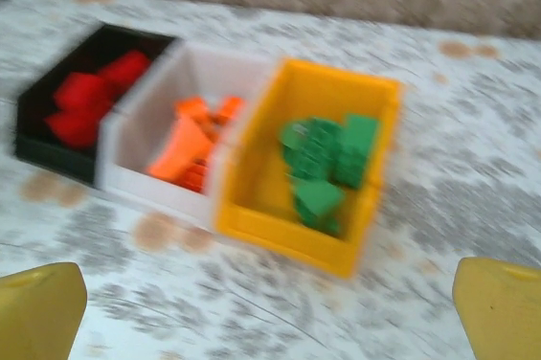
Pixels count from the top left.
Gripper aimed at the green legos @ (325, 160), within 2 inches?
nope

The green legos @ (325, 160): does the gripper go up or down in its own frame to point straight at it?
Shift down.

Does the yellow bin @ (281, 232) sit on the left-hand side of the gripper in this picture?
nope

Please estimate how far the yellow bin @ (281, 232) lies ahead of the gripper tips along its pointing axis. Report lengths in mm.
Something like 167 millimetres.

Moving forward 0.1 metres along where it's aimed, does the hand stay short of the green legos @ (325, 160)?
yep

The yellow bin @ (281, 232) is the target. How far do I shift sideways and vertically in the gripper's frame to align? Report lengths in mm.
Move the gripper 13 millimetres to the right and 124 millimetres down.

